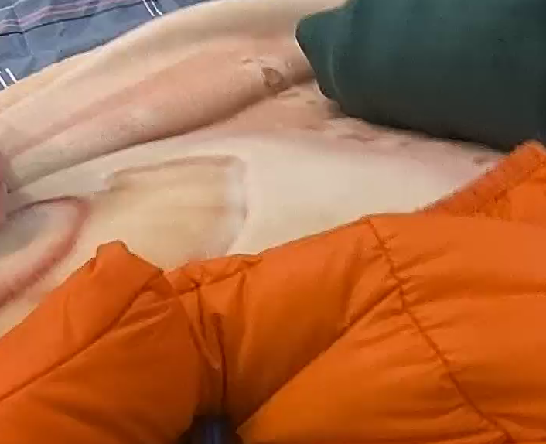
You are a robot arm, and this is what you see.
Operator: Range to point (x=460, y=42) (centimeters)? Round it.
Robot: 29 centimeters
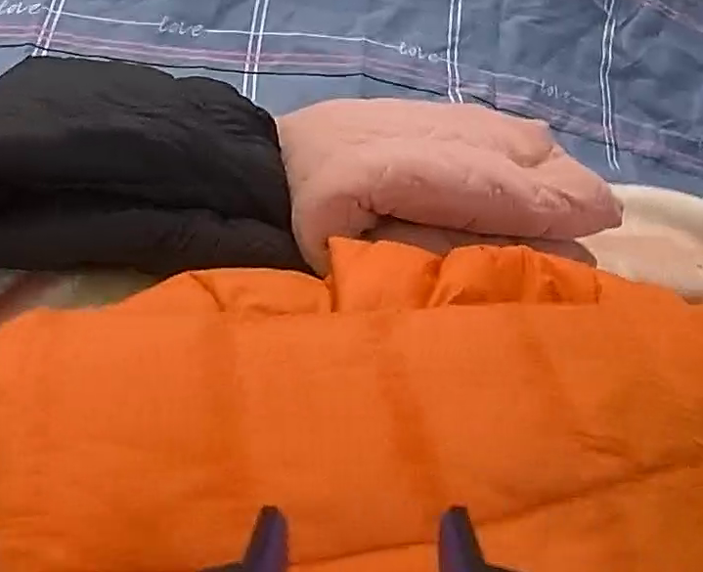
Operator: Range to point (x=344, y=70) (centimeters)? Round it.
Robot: 84 centimeters
